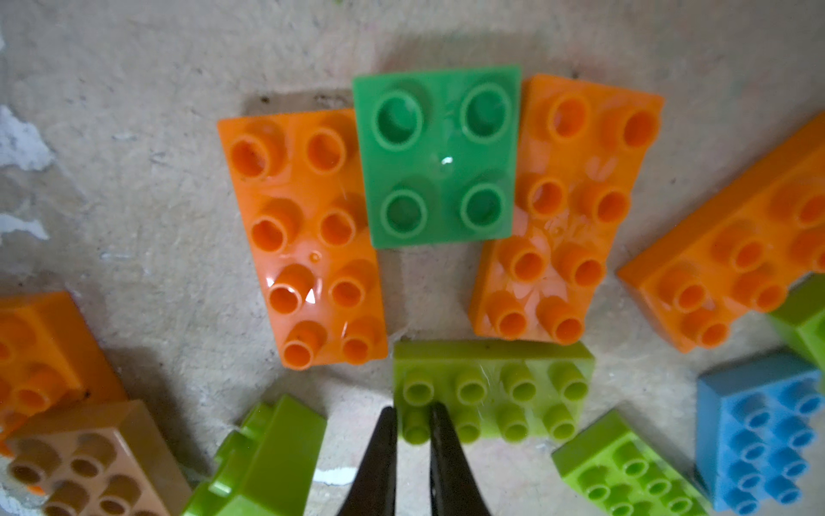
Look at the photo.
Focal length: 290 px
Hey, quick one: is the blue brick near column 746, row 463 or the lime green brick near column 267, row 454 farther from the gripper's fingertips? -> The blue brick
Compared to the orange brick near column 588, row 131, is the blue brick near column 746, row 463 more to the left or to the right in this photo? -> Right
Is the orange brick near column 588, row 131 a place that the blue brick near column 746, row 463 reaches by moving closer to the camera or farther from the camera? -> Closer
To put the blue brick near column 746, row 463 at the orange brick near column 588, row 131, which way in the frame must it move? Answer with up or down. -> Up
